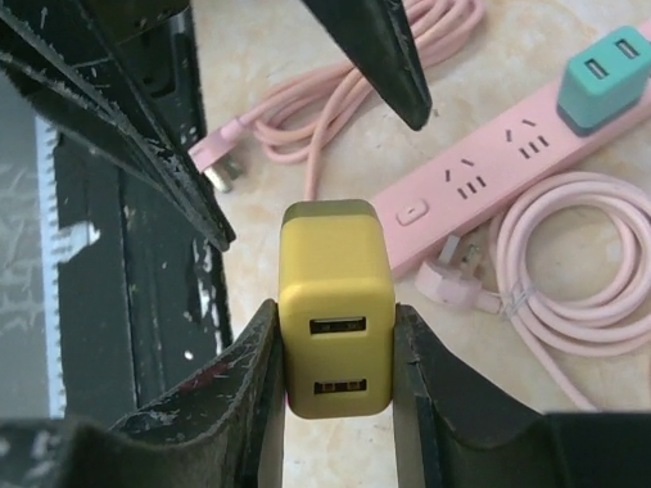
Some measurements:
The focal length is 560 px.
If a scanner read the photo column by column starting from the right, which would it reach first: the pink strip or the yellow plug?

The pink strip

Looking through the camera, which side of the pink strip does the yellow plug not sit on, left or right?

Right

